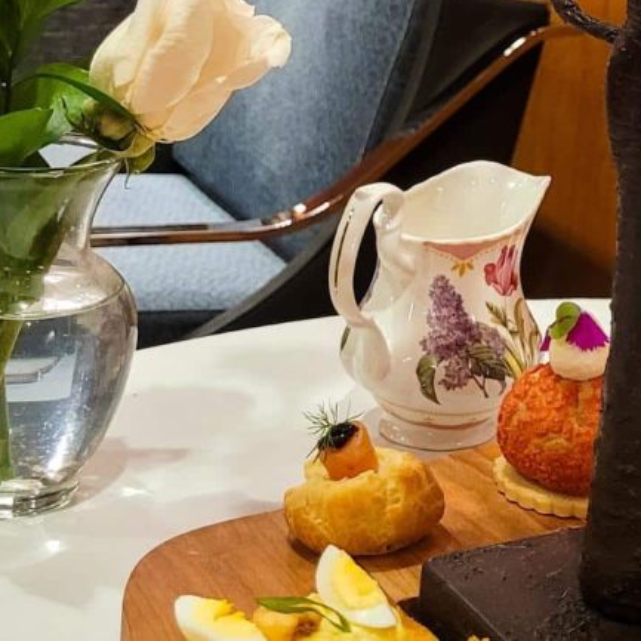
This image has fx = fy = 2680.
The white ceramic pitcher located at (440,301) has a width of 8.3 cm.
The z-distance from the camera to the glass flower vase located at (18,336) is 101.7 cm.
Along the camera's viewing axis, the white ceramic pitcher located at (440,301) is 108.7 cm out.
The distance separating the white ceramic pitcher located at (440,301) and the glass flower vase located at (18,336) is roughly 16.9 cm.
